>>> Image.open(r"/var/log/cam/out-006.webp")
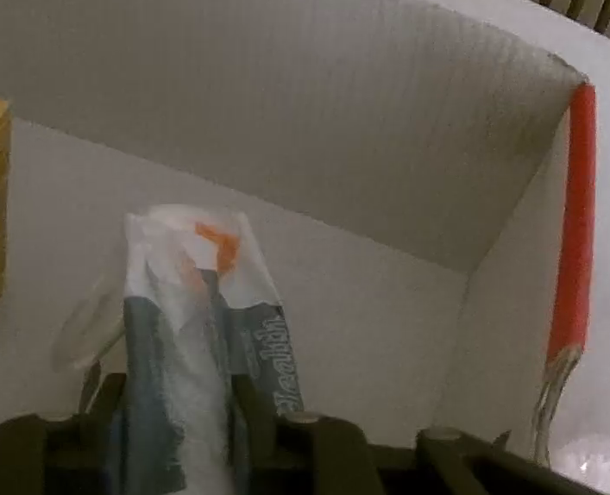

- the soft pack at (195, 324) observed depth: 133 mm
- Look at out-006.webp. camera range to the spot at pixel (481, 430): 159 mm
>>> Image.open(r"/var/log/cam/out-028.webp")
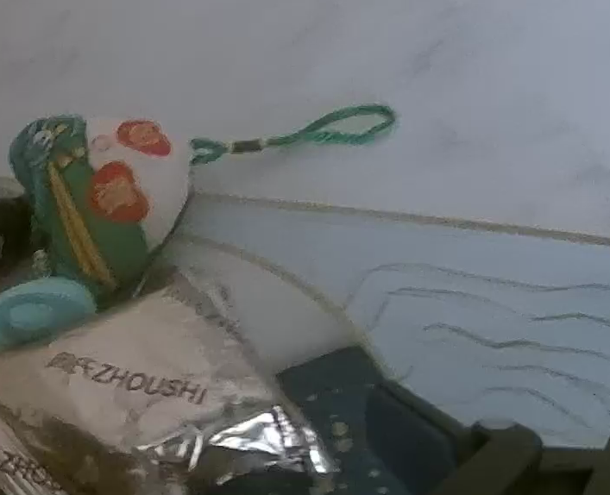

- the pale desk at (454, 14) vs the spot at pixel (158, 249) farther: The pale desk at (454, 14)
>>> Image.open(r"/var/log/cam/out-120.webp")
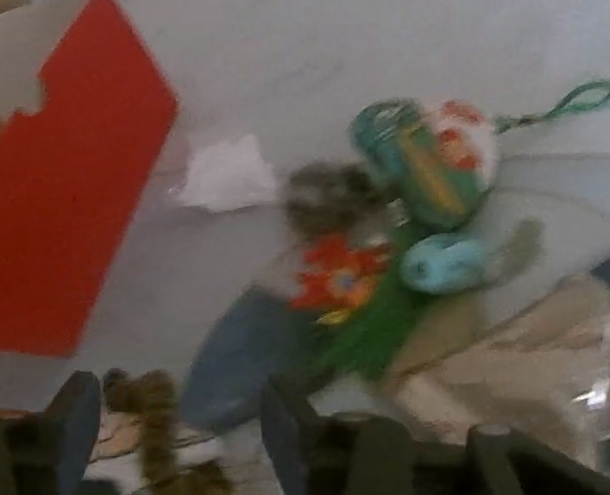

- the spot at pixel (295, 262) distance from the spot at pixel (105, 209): 120 mm
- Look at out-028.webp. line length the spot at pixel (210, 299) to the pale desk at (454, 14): 194 mm
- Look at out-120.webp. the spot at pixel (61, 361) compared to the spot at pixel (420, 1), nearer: The spot at pixel (61, 361)
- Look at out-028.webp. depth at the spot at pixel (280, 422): 164 mm
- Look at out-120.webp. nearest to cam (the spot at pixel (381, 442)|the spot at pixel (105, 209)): The spot at pixel (381, 442)
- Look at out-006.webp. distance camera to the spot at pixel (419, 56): 190 mm
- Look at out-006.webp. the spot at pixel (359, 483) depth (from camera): 78 mm
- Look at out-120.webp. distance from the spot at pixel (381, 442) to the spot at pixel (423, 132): 220 mm
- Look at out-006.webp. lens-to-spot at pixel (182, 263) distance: 142 mm
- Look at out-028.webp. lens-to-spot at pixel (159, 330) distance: 172 mm
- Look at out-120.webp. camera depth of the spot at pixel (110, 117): 365 mm
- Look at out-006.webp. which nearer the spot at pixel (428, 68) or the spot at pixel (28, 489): The spot at pixel (28, 489)
